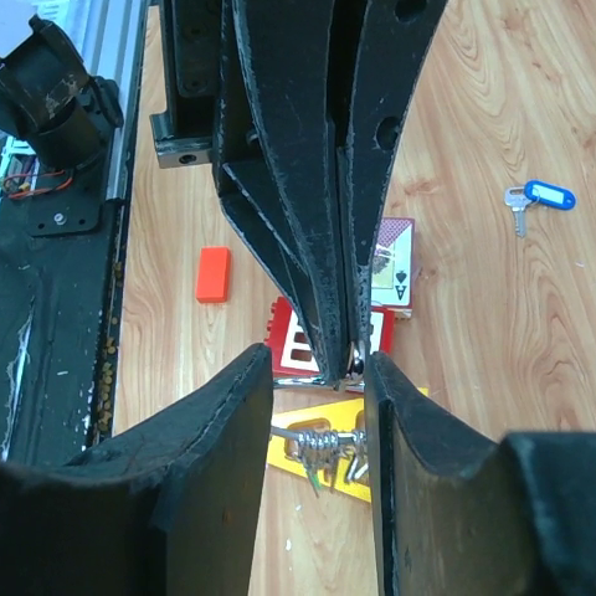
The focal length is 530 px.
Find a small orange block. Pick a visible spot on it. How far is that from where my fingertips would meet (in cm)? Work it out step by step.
Where the fingertips would meet: at (317, 359), depth ≈ 14.9 cm
Small orange block: at (214, 263), depth ≈ 47.7 cm
Forward = object depth - fingertip depth = 47.7 - 14.9 = 32.8 cm
Right of the fingertips ≈ -10.5 cm
Down from the fingertips ≈ -4.6 cm
Total distance = sqrt(forward^2 + right^2 + down^2) = sqrt(32.8^2 + (-10.5)^2 + (-4.6)^2) = 34.7 cm
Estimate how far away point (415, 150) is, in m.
0.535
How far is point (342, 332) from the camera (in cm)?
16.2
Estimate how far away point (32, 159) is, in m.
0.554
